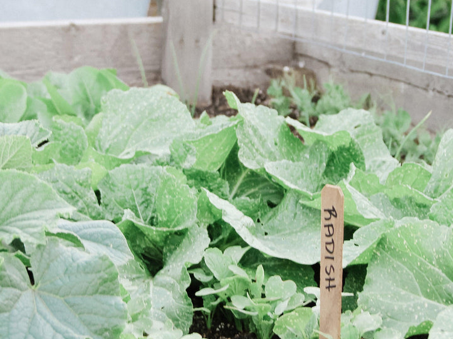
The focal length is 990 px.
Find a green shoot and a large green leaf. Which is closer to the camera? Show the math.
Green shoot: pixel (139, 60), depth ≈ 127.5 cm
Large green leaf: pixel (57, 308), depth ≈ 64.7 cm
Compare the depths: 64.7 < 127.5
Answer: large green leaf
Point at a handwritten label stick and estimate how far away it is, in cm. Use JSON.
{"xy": [330, 277], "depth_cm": 66.8}
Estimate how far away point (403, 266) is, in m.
0.736
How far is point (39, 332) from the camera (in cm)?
63.2
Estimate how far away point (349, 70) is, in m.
1.350
